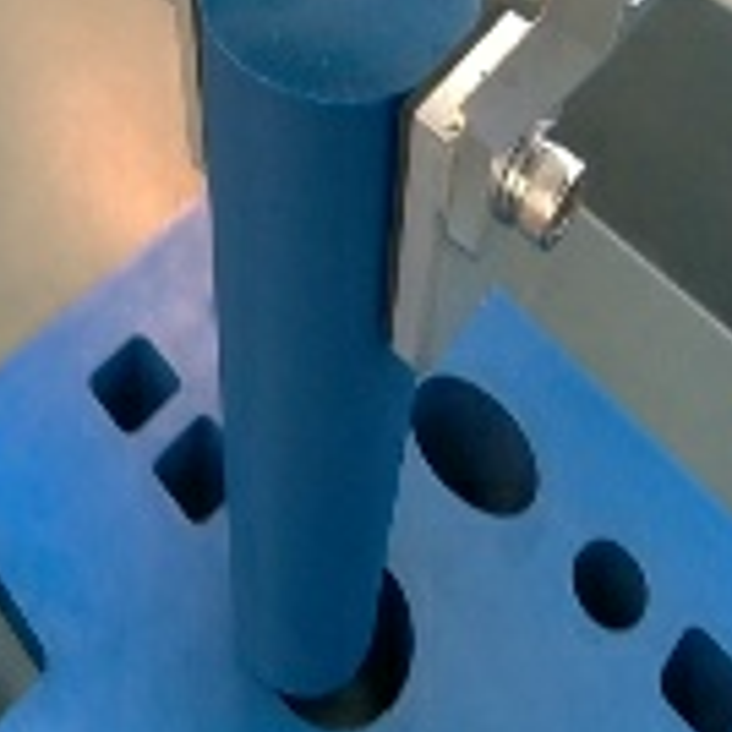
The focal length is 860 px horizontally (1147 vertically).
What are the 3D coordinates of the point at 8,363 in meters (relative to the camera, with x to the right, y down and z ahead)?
(-0.115, -0.001, 0.264)

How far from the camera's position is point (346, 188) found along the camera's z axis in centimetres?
11.8

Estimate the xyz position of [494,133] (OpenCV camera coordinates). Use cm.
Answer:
(1.6, -2.2, 11.0)

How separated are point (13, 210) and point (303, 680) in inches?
8.97

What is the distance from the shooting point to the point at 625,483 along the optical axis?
0.275 meters

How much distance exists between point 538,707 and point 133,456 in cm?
13.0

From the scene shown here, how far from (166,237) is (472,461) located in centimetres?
12.3

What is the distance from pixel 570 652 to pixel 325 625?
9.2 centimetres

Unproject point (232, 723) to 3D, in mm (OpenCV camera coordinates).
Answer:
(-36, 72, 224)

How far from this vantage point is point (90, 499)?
0.811 ft

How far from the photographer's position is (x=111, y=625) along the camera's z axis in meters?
0.231

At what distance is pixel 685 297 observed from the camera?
38.2 cm

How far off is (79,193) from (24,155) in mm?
31

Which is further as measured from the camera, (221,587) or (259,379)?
(221,587)

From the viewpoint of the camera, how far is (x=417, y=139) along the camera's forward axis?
0.112 metres

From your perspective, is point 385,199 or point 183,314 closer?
point 385,199

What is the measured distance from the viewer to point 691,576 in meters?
0.264

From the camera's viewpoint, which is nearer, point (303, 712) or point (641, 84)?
point (303, 712)

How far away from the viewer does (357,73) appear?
11.2 cm

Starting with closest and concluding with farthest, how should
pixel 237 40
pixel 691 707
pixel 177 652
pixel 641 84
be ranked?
pixel 237 40
pixel 177 652
pixel 691 707
pixel 641 84

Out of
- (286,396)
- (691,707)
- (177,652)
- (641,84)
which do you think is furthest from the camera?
(641,84)

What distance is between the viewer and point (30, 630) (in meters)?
0.231

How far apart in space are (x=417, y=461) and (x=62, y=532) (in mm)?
109
